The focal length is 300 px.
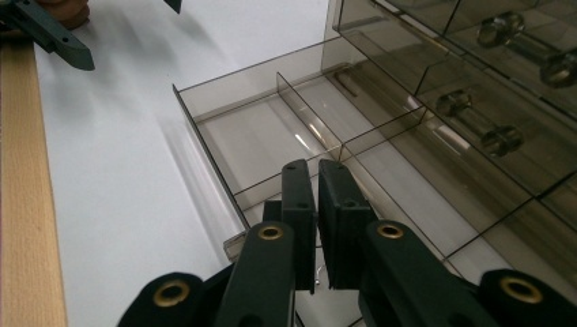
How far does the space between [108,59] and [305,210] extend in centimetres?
23.4

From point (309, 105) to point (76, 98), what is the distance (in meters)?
0.161

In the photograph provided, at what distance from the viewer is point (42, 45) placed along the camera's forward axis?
0.562ft

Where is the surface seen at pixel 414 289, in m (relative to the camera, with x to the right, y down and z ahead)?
(0.022, 0.022, 0.052)

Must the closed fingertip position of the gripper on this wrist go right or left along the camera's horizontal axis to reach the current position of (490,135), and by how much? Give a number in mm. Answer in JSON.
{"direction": "right", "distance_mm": 73}

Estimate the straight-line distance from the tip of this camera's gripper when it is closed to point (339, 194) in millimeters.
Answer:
33

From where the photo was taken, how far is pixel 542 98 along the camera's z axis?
10.2 cm

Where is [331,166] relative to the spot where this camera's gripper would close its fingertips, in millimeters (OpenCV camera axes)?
(5, -7, -16)

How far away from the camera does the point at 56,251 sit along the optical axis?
0.519ft

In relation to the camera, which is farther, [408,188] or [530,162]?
[408,188]

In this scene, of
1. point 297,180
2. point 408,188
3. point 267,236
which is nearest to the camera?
point 267,236

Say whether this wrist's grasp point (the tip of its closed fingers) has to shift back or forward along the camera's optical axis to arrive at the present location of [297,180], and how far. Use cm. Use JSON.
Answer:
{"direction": "back", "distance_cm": 2.5}

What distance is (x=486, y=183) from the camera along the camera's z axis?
0.160 metres

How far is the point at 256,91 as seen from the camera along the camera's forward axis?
20.6 centimetres

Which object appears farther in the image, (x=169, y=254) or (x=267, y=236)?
(x=169, y=254)

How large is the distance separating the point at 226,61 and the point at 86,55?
9.4 cm

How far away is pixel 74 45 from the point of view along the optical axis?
0.168 metres

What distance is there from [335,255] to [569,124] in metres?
0.093

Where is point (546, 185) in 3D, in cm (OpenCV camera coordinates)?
(10.0, 0.8, 11.3)

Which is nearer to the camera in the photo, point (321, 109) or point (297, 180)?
point (297, 180)

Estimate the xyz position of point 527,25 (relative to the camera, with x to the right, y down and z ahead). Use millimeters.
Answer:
(81, -47, 99)

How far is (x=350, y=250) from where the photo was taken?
0.076m

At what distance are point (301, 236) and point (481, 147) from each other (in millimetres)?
98

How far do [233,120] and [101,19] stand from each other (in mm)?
183

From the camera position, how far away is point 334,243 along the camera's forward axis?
0.251 ft

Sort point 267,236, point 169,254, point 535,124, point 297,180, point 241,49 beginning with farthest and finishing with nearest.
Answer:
point 241,49, point 169,254, point 535,124, point 297,180, point 267,236

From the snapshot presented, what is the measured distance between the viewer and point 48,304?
14.2 cm
